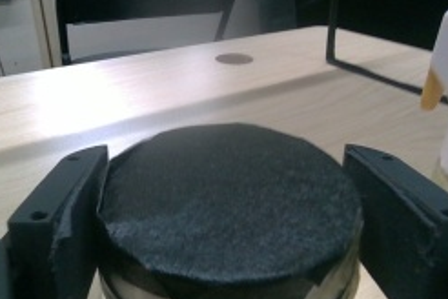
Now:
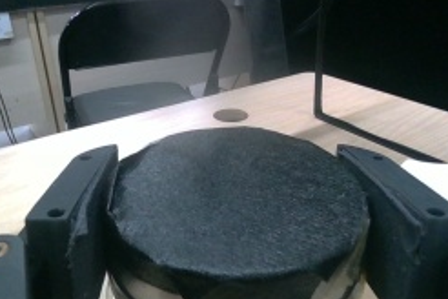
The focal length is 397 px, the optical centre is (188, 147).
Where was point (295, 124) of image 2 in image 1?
[305, 68]
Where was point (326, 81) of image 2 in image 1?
[341, 33]
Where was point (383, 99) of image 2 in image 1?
[402, 50]
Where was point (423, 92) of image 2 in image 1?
hidden
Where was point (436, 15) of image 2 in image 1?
out of view
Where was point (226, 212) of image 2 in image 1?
on the gripper
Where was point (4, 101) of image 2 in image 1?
[2, 63]
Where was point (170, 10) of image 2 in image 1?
out of view
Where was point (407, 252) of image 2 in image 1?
on the gripper
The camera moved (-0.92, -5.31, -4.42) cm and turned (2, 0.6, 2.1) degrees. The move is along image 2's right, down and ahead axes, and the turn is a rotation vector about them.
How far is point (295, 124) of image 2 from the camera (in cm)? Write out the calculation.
In image 1: (305, 68)
Lens distortion: small
Corrected for the turn = (305, 68) rotated by (-2, -0.6, -2.1) degrees = (297, 78)
Disparity in y = 78 - 124 = -46 px
Pixels from centre = 78 - 147 = -69 px
Depth = (focal length * move down - pixels from centre * move ahead) / disparity = (397 * (-5.31) - (-69) * (-4.42)) / (-46) = (-2108.07 - 304.98) / (-46) = -2413.05 / (-46) = 52.5 cm
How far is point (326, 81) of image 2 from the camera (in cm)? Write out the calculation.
In image 1: (341, 33)
Lens distortion: small
Corrected for the turn = (341, 33) rotated by (-2, -0.6, -2.1) degrees = (331, 43)
Disparity in y = 43 - 81 = -38 px
Pixels from centre = 43 - 147 = -104 px
Depth = (focal length * move down - pixels from centre * move ahead) / disparity = (397 * (-5.31) - (-104) * (-4.42)) / (-38) = (-2108.07 - 459.68) / (-38) = -2567.75 / (-38) = 67.6 cm
